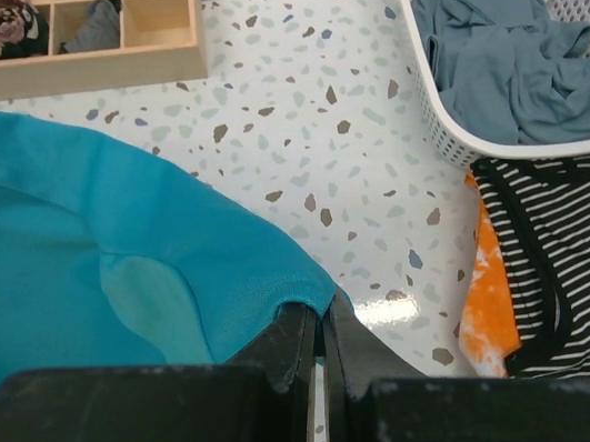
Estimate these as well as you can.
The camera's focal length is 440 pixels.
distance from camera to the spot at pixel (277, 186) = 47.9 cm.
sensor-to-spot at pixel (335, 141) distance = 49.7 cm.
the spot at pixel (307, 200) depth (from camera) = 47.2 cm.
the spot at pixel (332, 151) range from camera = 49.2 cm.
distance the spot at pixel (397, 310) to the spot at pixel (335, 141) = 20.0 cm.
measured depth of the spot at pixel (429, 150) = 48.9 cm.
